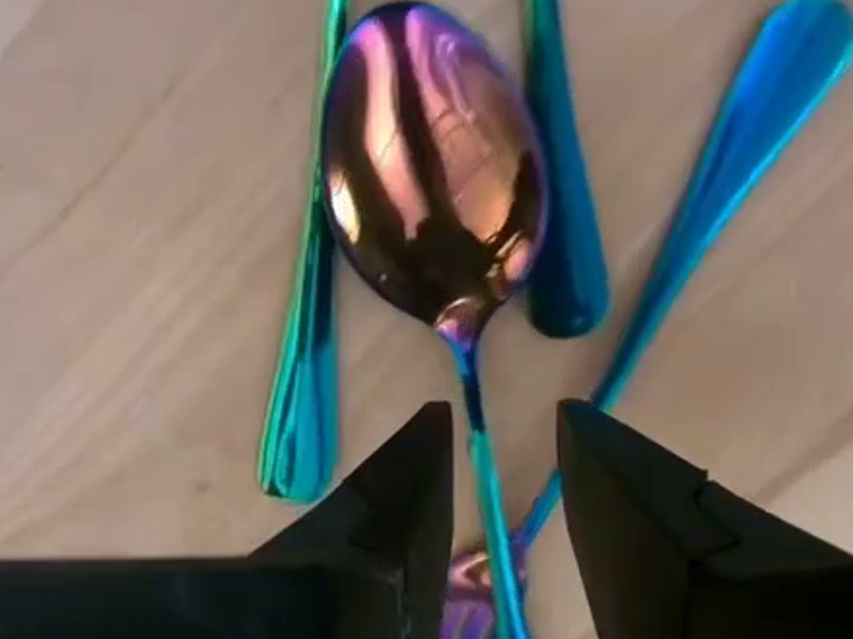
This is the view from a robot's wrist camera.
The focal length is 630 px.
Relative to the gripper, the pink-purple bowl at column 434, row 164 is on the left.
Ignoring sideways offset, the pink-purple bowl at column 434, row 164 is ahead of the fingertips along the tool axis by 2.4 cm.
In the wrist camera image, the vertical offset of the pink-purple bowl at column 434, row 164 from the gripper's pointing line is 4.3 cm up.
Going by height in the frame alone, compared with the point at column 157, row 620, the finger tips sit higher.
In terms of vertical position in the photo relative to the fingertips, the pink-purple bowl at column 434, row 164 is further up.
